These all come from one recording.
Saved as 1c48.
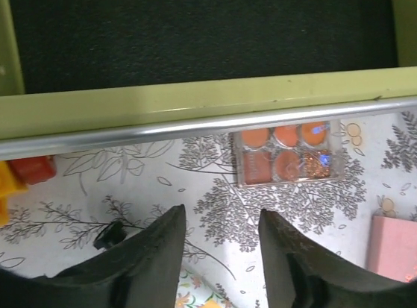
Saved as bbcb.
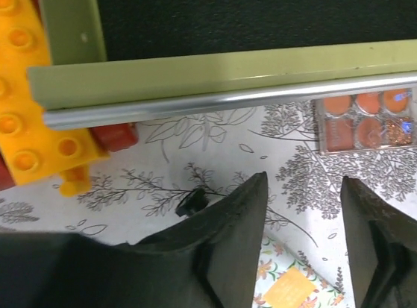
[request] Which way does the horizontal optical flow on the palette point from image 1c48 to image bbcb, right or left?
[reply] right
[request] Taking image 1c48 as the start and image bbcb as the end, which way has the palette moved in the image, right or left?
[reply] right
